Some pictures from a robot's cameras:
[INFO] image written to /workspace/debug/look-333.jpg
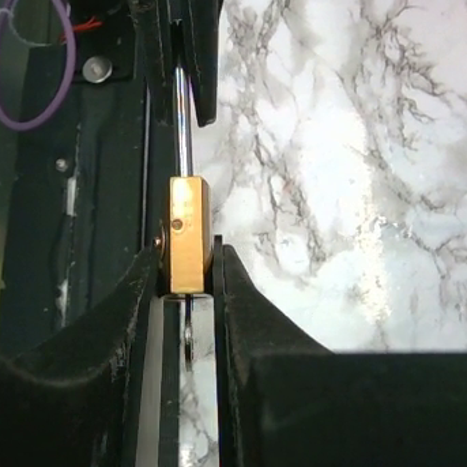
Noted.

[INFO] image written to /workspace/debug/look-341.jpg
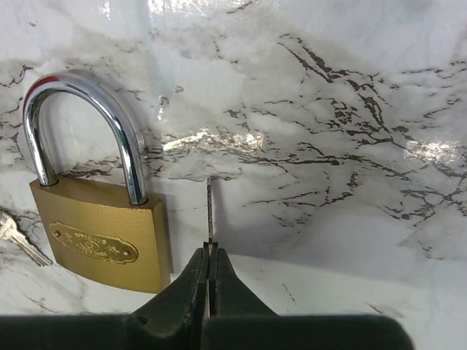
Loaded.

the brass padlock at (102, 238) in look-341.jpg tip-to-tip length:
10.2 cm
